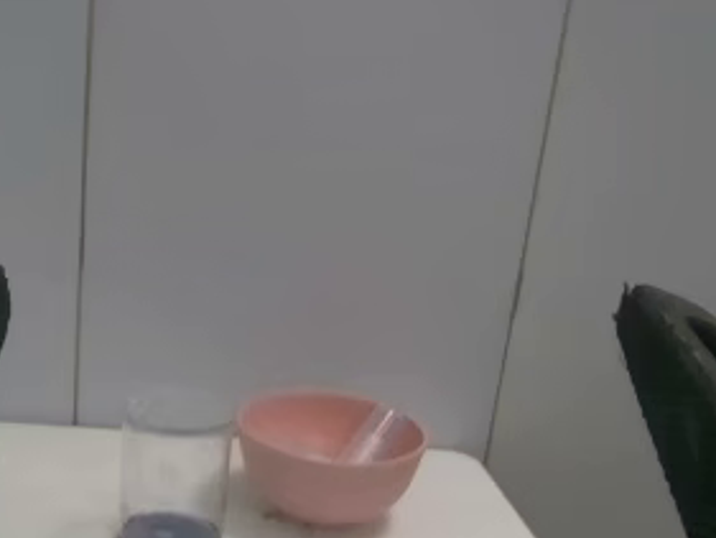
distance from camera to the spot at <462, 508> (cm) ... 69.9
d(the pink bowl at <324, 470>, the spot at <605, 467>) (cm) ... 38.5
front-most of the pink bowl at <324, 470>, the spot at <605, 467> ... pink bowl at <324, 470>
